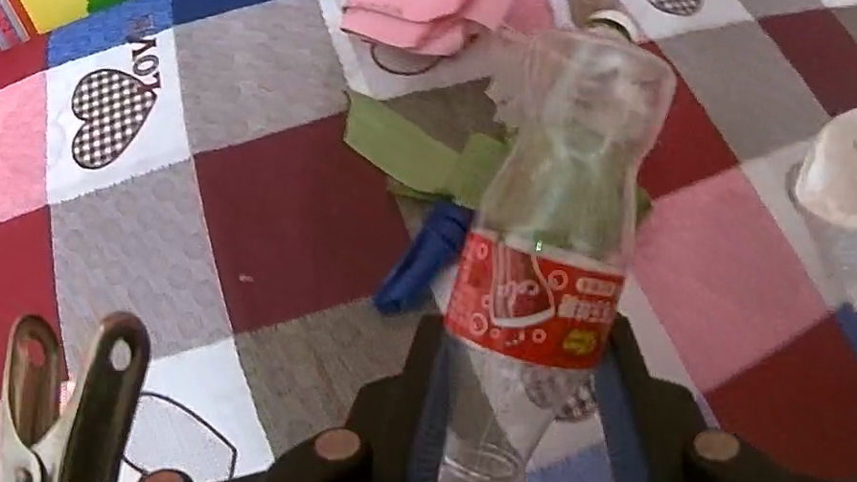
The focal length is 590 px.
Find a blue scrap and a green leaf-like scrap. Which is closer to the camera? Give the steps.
Blue scrap: pixel (418, 265), depth ≈ 20.1 cm
Green leaf-like scrap: pixel (428, 150), depth ≈ 23.2 cm
Comparison: 20.1 < 23.2
Answer: blue scrap
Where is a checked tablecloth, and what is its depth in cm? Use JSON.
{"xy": [274, 198], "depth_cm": 21.3}
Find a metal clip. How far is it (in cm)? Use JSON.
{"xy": [63, 447], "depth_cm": 5.3}
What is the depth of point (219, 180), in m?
0.21
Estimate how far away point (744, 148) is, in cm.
25.8
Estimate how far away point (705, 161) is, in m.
0.25
